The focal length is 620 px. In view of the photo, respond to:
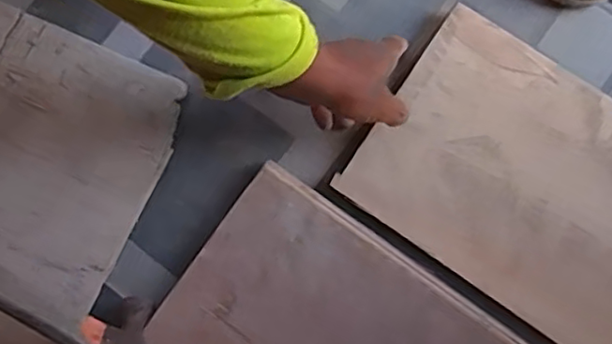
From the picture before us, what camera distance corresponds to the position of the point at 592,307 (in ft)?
1.778

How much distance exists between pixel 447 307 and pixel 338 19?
11.30 inches

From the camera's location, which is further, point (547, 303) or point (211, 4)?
point (547, 303)

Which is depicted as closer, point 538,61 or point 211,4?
point 211,4

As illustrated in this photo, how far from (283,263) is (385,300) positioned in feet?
0.307

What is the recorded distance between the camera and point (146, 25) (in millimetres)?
354

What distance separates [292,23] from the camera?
40.1cm

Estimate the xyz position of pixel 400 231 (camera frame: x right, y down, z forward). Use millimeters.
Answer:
(84, 52, 559)

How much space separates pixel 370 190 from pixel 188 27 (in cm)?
26.2

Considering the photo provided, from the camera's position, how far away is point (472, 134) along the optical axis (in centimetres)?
56.3

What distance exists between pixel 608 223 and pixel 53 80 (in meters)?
0.520

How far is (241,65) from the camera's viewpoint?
0.392 meters

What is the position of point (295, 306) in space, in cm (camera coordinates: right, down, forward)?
(-1.0, 11.7, 54.7)

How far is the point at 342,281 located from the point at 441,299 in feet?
0.285

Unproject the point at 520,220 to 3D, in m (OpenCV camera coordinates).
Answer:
(0.188, 0.042, 0.554)

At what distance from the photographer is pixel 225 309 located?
546 millimetres

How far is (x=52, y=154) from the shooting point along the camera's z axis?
1.865 ft

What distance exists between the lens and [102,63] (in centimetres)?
57.9

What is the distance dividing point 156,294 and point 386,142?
251mm

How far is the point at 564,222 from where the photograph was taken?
552 mm

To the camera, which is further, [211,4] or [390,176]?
[390,176]
